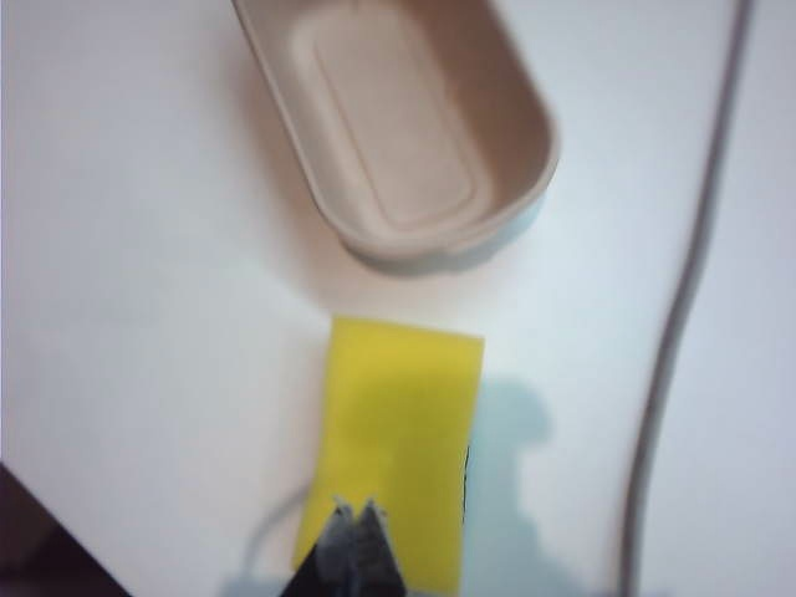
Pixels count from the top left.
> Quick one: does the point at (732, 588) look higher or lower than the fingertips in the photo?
lower
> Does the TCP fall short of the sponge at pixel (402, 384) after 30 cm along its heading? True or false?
false
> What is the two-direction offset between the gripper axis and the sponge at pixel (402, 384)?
right by 0.5 cm; down by 7.9 cm
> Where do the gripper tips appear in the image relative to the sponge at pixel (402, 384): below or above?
below
